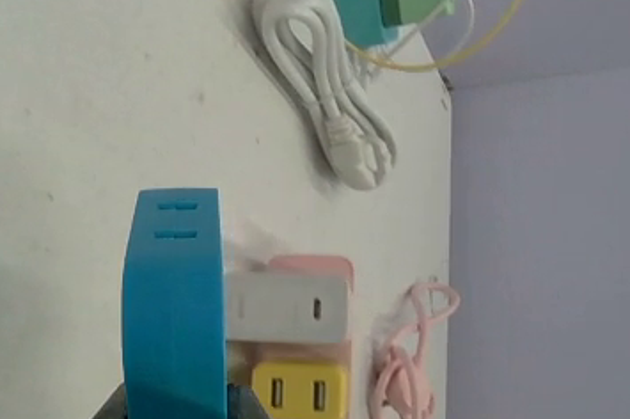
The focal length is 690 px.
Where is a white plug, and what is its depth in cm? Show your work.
Location: (270, 306)
Edges: (287, 274), (287, 343)
Size in pixels = 343 - 274 = 69 px
True size ≈ 2.8 cm
Depth = focal length × true size / size in pixels = 690 × 2.8 / 69 = 28.0 cm
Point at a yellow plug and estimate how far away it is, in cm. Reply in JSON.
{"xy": [297, 391], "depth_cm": 28.9}
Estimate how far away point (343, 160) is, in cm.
42.2
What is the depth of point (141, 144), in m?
0.27
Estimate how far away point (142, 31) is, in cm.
27.4
